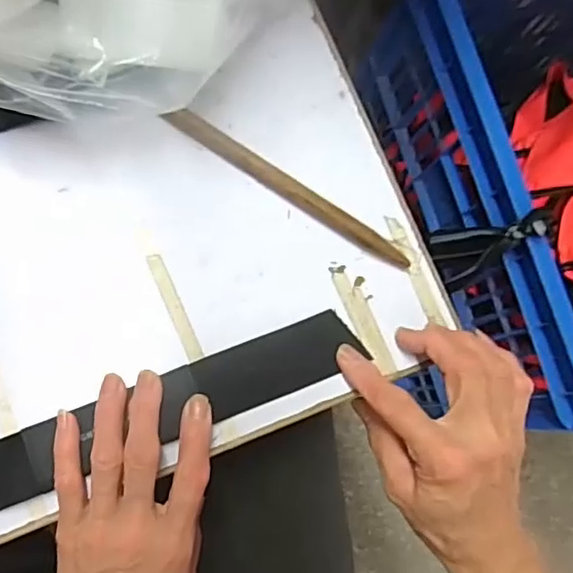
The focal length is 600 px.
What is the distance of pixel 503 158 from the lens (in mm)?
767

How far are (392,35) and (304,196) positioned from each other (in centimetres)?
62.6

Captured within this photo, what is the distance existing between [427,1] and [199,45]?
548 mm

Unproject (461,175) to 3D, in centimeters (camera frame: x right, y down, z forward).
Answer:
(21.8, -13.9, 86.7)

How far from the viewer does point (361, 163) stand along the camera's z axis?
1.337 feet

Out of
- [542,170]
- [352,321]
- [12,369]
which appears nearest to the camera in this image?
[12,369]

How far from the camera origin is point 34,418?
31.9 cm

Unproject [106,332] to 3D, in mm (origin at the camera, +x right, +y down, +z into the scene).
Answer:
(-111, 28, 346)

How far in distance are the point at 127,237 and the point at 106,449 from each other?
0.130 metres

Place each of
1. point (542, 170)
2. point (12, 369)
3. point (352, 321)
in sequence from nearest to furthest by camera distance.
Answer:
1. point (12, 369)
2. point (352, 321)
3. point (542, 170)

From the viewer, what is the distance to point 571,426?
0.759m

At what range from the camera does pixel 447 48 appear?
2.650 ft

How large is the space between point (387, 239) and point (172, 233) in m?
0.136

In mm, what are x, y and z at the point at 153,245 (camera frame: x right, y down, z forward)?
(-84, -25, 365)

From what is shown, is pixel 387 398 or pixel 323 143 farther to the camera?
pixel 323 143

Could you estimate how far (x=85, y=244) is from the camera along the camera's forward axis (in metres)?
0.354

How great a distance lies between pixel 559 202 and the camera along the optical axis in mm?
802

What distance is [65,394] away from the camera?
1.083ft

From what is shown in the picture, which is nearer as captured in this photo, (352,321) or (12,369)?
(12,369)

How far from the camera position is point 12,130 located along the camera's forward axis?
35.6 centimetres

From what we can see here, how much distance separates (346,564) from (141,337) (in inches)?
9.43

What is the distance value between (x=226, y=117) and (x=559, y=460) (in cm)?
113.3
